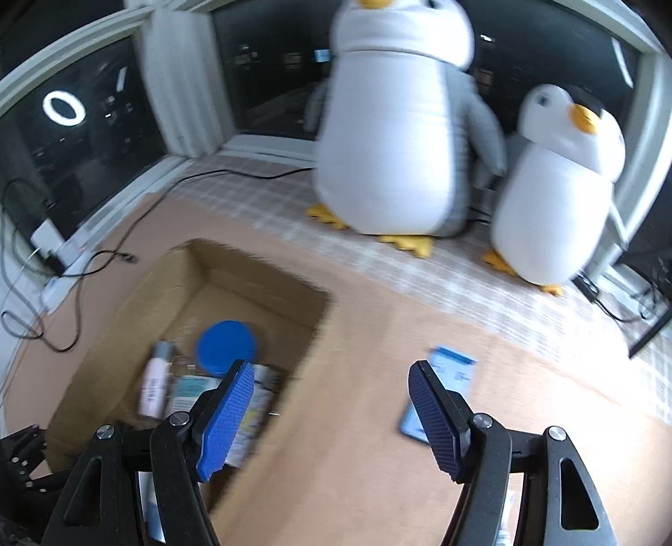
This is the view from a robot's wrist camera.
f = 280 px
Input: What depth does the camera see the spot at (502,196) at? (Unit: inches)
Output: 9.0 inches.
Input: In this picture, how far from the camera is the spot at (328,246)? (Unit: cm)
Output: 29.8 centimetres.
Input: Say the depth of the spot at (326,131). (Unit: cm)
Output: 25.8 centimetres.
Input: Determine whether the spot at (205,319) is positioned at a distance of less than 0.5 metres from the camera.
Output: Yes.
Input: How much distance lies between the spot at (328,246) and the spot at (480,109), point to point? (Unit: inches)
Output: 8.3 inches.
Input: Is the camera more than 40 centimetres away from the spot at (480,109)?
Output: No.
